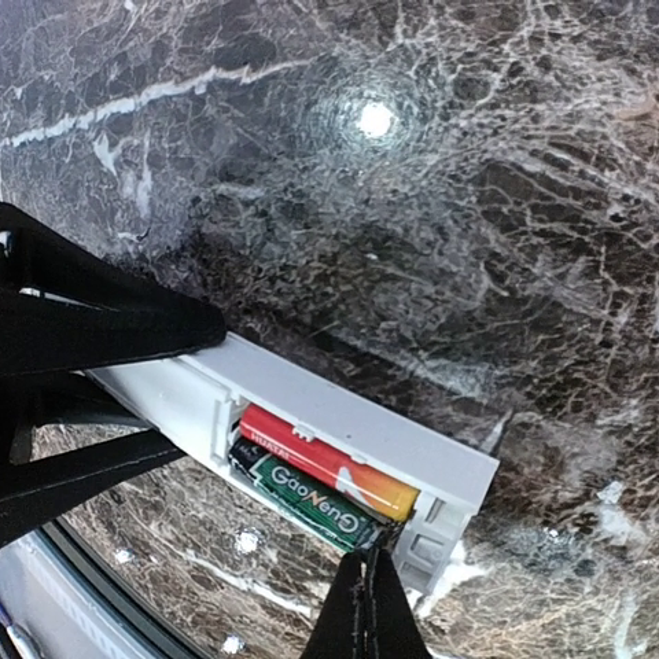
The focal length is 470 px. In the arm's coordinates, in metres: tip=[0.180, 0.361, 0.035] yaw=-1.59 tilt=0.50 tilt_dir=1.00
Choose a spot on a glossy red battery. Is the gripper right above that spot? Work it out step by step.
Glossy red battery: at (359, 481)
Spot straight below the gripper: (405, 514)
Offset right in the image ~ -0.002 m
Offset up in the image ~ 0.021 m
Image right, in the arm's axes = (cos(yaw), sin(yaw)) = (cos(-1.59), sin(-1.59)) = (-0.019, -1.000)
Image up, in the arm's axes = (-sin(yaw), cos(yaw)) = (1.000, -0.019)
Move = offset right * image right + offset up * image up = -0.002 * (-0.019, -1.000) + 0.021 * (1.000, -0.019) = (0.021, 0.002) m
Target = tip + move = (0.180, 0.361) + (0.021, 0.002) = (0.201, 0.363) m
Distance to move = sqrt(0.021**2 + 0.002**2) = 0.021 m
Lined up (within 0.02 m)? 0.021 >= 0.02, so no
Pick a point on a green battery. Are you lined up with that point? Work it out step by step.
Green battery: at (326, 511)
Spot straight below the gripper: (405, 514)
Offset right in the image ~ -0.010 m
Offset up in the image ~ 0.012 m
Image right, in the arm's axes = (cos(yaw), sin(yaw)) = (cos(-1.59), sin(-1.59)) = (-0.019, -1.000)
Image up, in the arm's axes = (-sin(yaw), cos(yaw)) = (1.000, -0.019)
Move = offset right * image right + offset up * image up = -0.010 * (-0.019, -1.000) + 0.012 * (1.000, -0.019) = (0.012, 0.010) m
Target = tip + move = (0.180, 0.361) + (0.012, 0.010) = (0.192, 0.371) m
Distance to move = sqrt(0.012**2 + 0.010**2) = 0.016 m
Lined up (within 0.02 m)? 0.016 < 0.02, so yes
